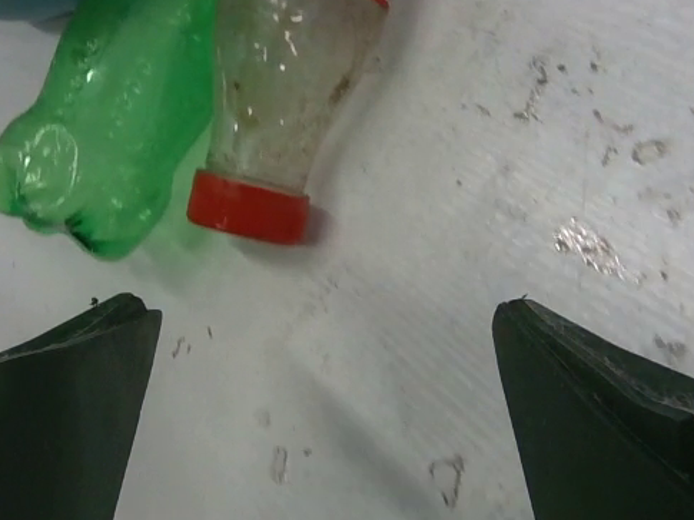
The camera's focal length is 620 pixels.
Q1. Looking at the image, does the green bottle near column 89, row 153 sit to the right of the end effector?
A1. No.

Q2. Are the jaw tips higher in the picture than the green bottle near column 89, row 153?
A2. No.

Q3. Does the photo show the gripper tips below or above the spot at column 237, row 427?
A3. Above.

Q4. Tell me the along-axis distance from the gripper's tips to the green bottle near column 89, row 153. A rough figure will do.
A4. Approximately 7 cm.

